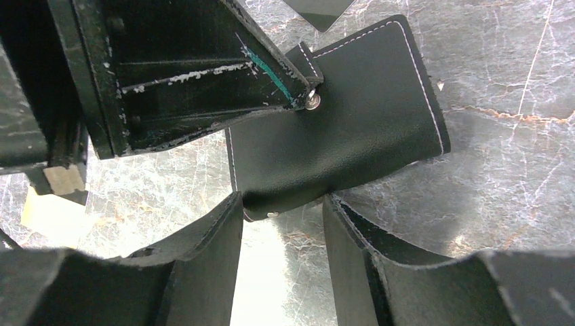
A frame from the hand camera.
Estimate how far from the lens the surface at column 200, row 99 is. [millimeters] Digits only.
106
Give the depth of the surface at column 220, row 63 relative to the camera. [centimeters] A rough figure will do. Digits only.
10
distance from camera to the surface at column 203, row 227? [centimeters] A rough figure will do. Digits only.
10
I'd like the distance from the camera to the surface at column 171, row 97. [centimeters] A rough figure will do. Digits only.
10
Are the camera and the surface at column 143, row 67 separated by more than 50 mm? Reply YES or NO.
YES.
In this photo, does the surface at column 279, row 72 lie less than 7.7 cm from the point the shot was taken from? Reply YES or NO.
NO.
